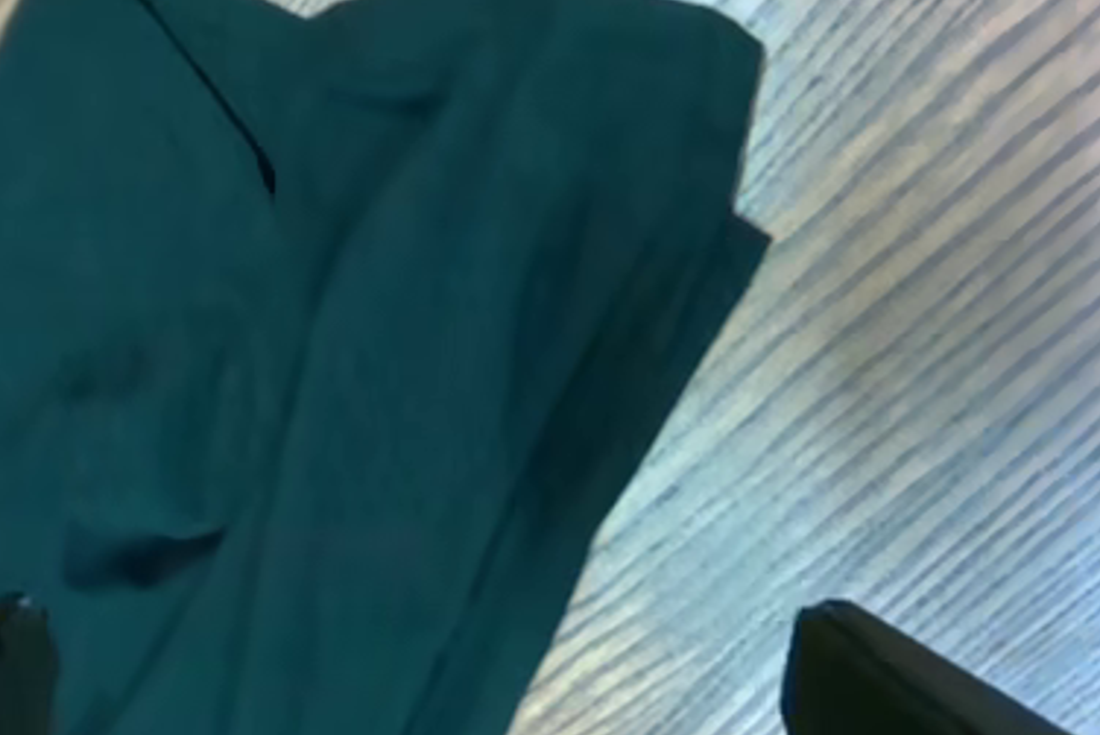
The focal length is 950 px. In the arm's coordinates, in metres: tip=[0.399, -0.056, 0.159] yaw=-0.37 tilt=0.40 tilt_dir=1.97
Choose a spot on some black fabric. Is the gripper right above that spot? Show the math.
Black fabric: at (326, 259)
Going straight down, the gripper lands at: (595, 346)
Error right in the image ≈ -0.078 m
Error up in the image ≈ 0.020 m
Image right, in the arm's axes = (cos(yaw), sin(yaw)) = (cos(-0.37), sin(-0.37)) = (0.932, -0.362)
Image up, in the arm's axes = (-sin(yaw), cos(yaw)) = (0.362, 0.932)
Move = error right × image right + error up × image up = -0.078 × (0.932, -0.362) + 0.020 × (0.362, 0.932) = (-0.065, 0.047) m
New position = tip + move = (0.399, -0.056) + (-0.065, 0.047) = (0.334, -0.009) m
Length of the move = √((-0.065)² + 0.047²) = 0.080 m
Lined up (within 0.02 m)? 0.080 ≥ 0.02, so no
